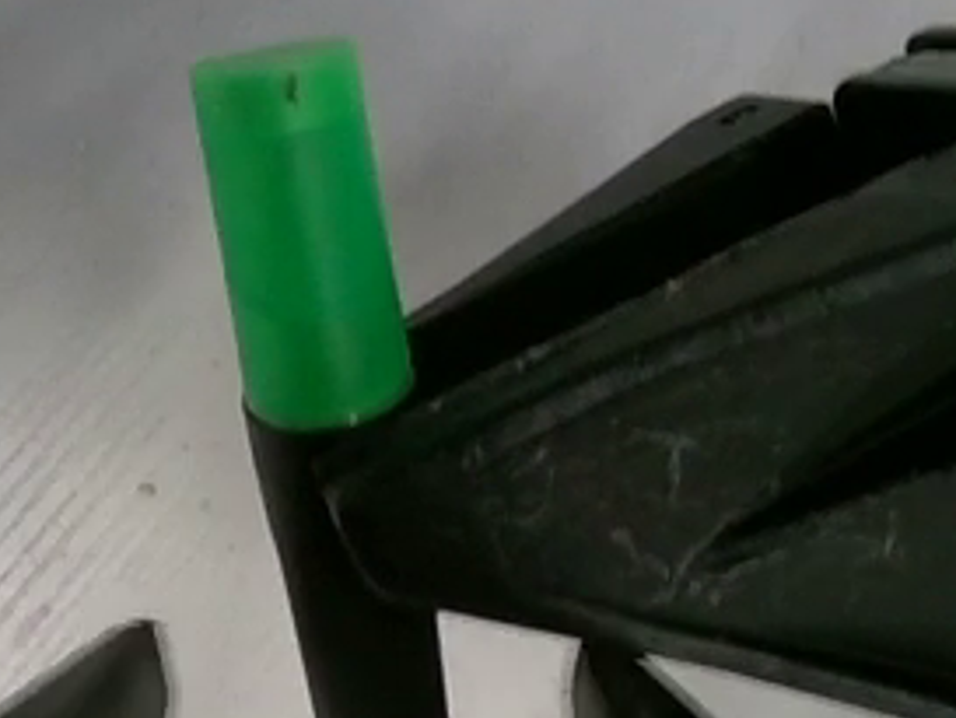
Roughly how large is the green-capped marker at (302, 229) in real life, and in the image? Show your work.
True size ≈ 3.3 cm
Edge pixels: (271, 51), (337, 430)
Size in pixels = √((337 - 271)² + (430 - 51)²) = 385 px
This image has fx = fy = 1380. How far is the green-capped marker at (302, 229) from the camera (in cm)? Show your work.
Distance = focal length · true size / size in pixels = 1380 · 3.3 / 385 = 11.8 cm
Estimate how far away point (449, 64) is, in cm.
24.6
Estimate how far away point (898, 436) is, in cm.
12.8
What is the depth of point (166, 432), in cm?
23.3
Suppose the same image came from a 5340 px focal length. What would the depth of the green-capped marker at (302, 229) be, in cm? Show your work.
Distance = focal length · true size / size in pixels = 5340 · 3.3 / 385 = 45.8 cm
